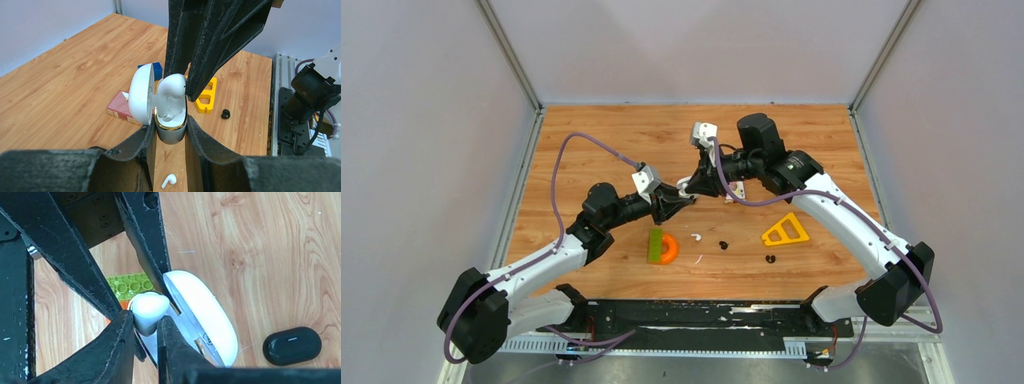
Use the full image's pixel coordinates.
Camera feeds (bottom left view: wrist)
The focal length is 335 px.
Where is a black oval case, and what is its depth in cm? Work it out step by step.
Pixel: (292, 345)
Edges: (263, 353), (321, 340)
Size in pixels = √((321 − 263)² + (353 − 340)²) = 59 px
True size ≈ 6.7 cm
Depth = focal length × true size / size in pixels = 335 × 6.7 / 59 = 38.0 cm
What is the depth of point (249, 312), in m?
0.417
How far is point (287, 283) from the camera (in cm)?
42.3
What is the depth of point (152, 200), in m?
0.156
